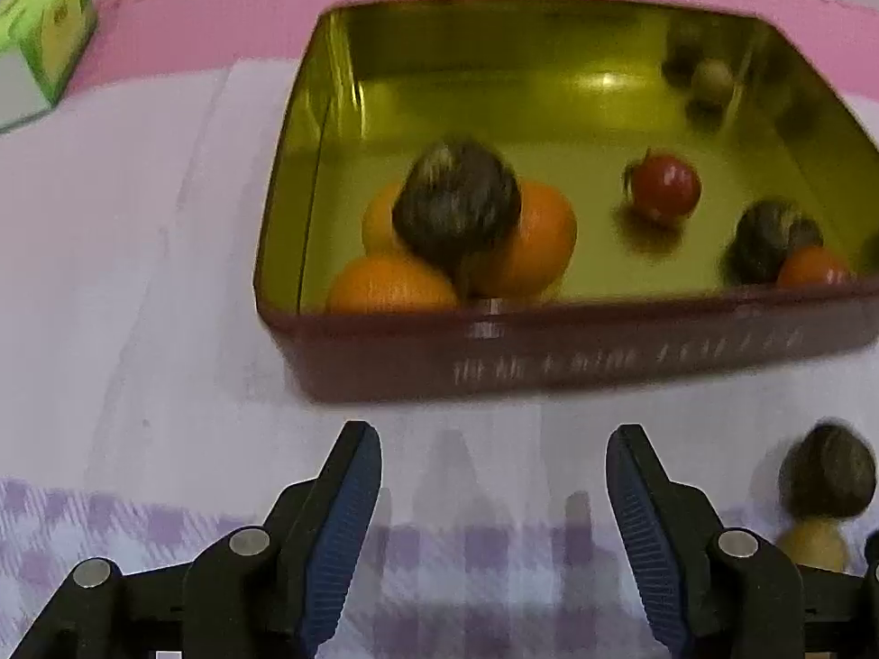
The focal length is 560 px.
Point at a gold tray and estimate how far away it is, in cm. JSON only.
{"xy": [560, 85], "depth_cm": 27.7}
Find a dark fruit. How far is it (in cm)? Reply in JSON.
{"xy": [830, 471], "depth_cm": 14.1}
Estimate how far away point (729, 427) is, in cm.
17.3
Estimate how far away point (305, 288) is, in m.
0.20
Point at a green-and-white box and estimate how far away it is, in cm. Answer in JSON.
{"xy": [54, 19], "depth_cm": 26.3}
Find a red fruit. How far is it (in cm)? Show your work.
Pixel: (665, 186)
Endpoints: (637, 162), (689, 214)
Apparent size = √((689 − 637)² + (214 − 162)²) = 74 px
Physical size ≈ 2.9 cm
Distance = focal length × physical size ÷ apparent size = 560 × 2.9 ÷ 74 = 21.9 cm
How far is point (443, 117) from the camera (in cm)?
25.9
